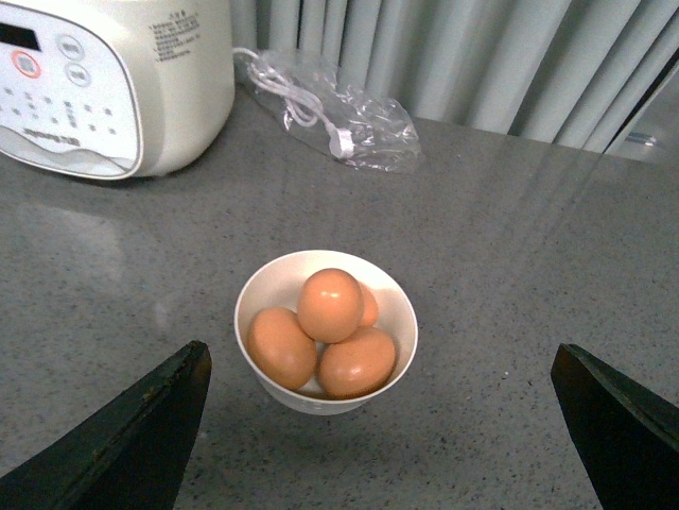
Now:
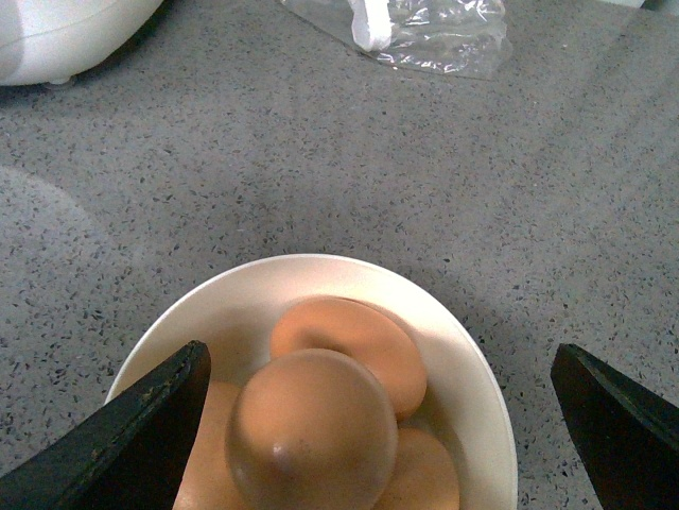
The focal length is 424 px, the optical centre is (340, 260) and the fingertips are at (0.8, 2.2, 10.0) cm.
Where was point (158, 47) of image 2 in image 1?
[214, 155]
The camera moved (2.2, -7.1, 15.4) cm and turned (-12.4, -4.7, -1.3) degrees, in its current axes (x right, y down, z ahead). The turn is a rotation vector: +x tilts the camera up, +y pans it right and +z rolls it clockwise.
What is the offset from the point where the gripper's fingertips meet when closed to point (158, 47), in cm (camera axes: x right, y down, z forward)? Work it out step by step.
In image 1: (214, 155)
Lens distortion: small
With the camera's turn undone = (214, 155) rotated by (12.4, 4.7, 1.3) degrees = (246, 51)
Disparity in x = 246 − 158 = 88 px
Pixels from centre = 246 − 340 = -94 px
Depth = (focal length × move right − pixels from centre × move ahead) / disparity = (424 × 2.2 − (-94) × 15.4) / 88 = (932.8 − (-1447.6)) / 88 = 2380.4 / 88 = 27.1 cm
Right of the camera ≈ -11.7 cm
Down from the camera ≈ -13.9 cm
Offset = (right, down, depth) − fingertips = (-11.7, -13.9, 27.1) − (0.8, 2.2, 10.0) = (-12.5, -16.1, 17.1) cm
Would closing now pinch that exact spot? no
